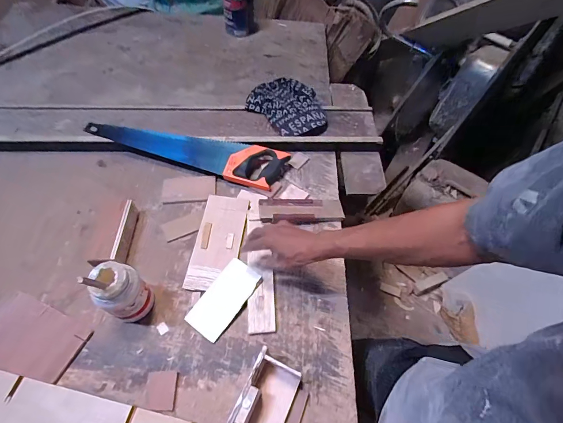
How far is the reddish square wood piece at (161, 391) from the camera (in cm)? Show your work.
Edges: (161, 371), (161, 412)
Physical size across the line of sight ≈ 7.1 cm
Size in the image = 412 − 371 = 41 px
Focal length ≈ 320 px
Distance = focal length × physical size ÷ size in the image = 320 × 7.1 ÷ 41 = 55.4 cm
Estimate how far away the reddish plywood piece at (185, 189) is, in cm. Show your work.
Edges: (161, 191), (216, 187)
Physical size across the line of sight ≈ 13.8 cm
Size in the image = √((216 − 161)² + (191 − 187)²) = 55 px
Distance = focal length × physical size ÷ size in the image = 320 × 13.8 ÷ 55 = 80.3 cm
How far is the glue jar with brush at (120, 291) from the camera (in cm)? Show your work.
Edges: (88, 261), (153, 304)
Physical size across the line of sight ≈ 14.3 cm
Size in the image = √((153 − 88)² + (304 − 261)²) = 78 px
Distance = focal length × physical size ÷ size in the image = 320 × 14.3 ÷ 78 = 58.7 cm
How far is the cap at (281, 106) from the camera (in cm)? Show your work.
Edges: (245, 109), (323, 109)
Physical size across the line of sight ≈ 22.6 cm
Size in the image = 323 − 245 = 78 px
Distance = focal length × physical size ÷ size in the image = 320 × 22.6 ÷ 78 = 92.7 cm
